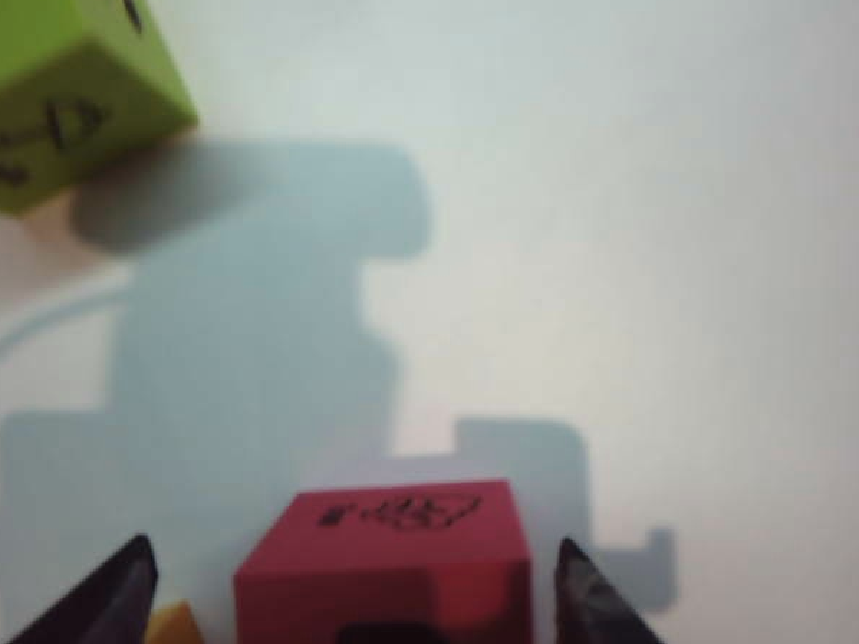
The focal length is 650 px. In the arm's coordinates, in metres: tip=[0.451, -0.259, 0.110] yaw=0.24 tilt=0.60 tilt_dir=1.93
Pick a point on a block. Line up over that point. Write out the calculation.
Block: pixel (387, 562)
Where the gripper would land: (380, 511)
Offset right in the image ≈ 0.003 m
Offset up in the image ≈ -0.005 m
Image right, in the arm's axes = (cos(yaw), sin(yaw)) = (cos(0.24), sin(0.24)) = (0.971, 0.238)
Image up, in the arm's axes = (-sin(yaw), cos(yaw)) = (-0.238, 0.971)
Move = offset right × image right + offset up × image up = 0.003 × (0.971, 0.238) + (-0.005) × (-0.238, 0.971) = (0.004, -0.004) m
New position = tip + move = (0.451, -0.259) + (0.004, -0.004) = (0.455, -0.263) m
Distance to move = √(0.004² + (-0.004)²) = 0.006 m
Already lined up (within 0.02 m)? 0.006 < 0.02, so yes
